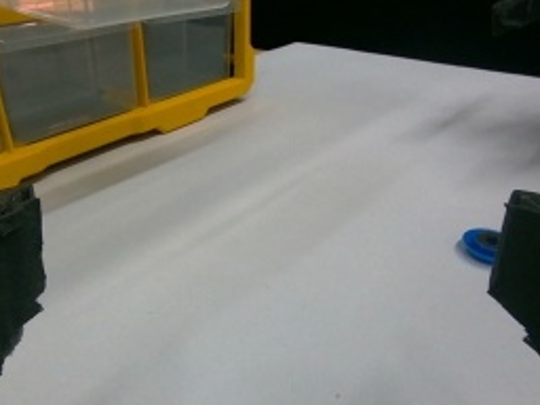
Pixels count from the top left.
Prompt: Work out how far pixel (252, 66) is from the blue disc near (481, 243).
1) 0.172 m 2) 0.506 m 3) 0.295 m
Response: 3

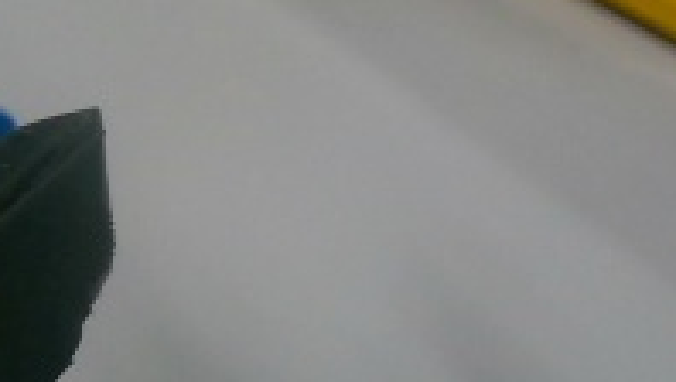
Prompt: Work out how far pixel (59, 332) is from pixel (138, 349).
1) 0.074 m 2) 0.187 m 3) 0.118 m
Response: 3

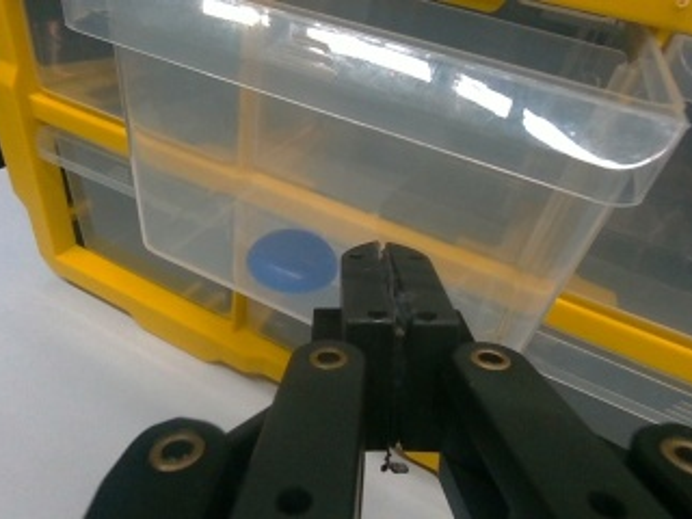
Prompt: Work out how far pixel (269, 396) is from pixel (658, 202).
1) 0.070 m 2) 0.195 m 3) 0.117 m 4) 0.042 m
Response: 2

